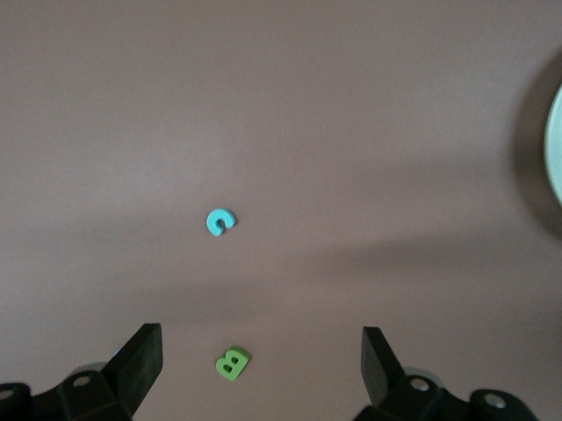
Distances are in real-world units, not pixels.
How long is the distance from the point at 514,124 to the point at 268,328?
28.9cm

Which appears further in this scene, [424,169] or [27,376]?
[27,376]

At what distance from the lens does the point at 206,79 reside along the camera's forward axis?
0.311m

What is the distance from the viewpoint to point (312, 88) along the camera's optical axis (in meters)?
0.302

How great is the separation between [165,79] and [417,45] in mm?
226

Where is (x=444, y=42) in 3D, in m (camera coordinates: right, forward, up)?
(0.136, 0.285, 0.145)

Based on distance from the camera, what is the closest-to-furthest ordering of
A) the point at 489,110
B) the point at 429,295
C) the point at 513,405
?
the point at 513,405, the point at 489,110, the point at 429,295

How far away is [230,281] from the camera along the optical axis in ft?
1.100

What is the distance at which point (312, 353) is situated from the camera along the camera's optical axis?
336 mm

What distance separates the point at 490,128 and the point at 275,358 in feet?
0.957

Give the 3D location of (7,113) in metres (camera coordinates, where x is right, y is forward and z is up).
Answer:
(-0.276, 0.337, 0.101)

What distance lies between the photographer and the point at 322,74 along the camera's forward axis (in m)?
0.299

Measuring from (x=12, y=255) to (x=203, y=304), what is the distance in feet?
0.698

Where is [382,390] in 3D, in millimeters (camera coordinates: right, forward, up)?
(34, 117, -61)

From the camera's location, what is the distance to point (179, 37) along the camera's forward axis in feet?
1.012

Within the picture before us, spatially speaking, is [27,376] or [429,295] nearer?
[429,295]

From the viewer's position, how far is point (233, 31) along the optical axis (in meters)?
0.303

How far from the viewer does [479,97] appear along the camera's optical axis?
0.288 m

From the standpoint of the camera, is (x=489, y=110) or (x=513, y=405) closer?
(x=513, y=405)

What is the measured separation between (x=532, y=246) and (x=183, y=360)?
13.87 inches

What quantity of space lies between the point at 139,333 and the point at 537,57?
35.2 centimetres

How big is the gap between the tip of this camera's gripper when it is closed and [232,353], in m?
0.194

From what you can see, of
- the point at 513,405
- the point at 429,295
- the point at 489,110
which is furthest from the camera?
the point at 429,295

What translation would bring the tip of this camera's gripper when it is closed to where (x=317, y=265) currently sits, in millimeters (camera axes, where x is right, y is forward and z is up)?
(42, 159, 14)

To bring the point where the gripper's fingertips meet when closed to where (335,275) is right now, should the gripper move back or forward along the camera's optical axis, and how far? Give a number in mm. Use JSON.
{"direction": "forward", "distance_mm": 158}

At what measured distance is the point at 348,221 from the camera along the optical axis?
12.37 inches

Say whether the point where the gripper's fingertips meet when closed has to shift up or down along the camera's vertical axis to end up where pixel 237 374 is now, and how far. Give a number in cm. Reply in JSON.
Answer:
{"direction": "down", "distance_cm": 9.9}
